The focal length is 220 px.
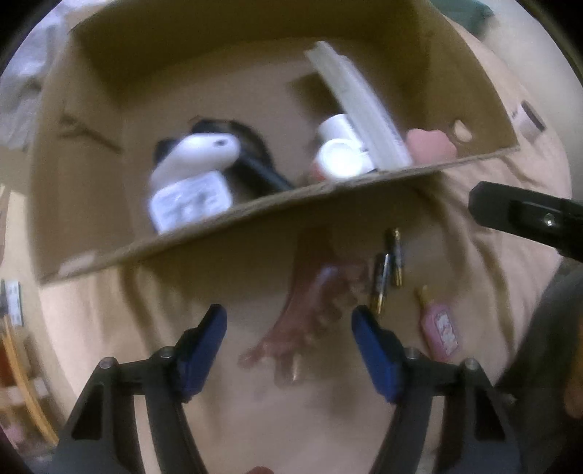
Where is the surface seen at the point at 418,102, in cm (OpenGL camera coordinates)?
(12.4, 14.1, -15.5)

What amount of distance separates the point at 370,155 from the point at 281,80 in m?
0.10

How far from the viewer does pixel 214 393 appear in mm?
122

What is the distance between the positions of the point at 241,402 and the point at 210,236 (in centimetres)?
11.3

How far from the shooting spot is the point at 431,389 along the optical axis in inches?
2.01

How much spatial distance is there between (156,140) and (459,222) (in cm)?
25.9

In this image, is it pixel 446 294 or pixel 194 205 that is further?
pixel 446 294

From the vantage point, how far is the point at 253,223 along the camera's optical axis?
0.474 ft

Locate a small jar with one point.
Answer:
(530, 120)

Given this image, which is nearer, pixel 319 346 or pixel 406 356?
pixel 406 356

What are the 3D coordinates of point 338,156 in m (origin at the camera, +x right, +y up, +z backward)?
(0.027, 0.051, -0.114)

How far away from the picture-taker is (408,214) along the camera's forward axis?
15.1cm

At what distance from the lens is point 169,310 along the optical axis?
5.18 inches

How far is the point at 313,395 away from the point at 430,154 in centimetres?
20.1

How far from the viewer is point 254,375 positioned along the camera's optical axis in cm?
12.7

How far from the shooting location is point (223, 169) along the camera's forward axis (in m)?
0.11

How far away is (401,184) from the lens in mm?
156

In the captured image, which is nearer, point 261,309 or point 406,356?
point 406,356
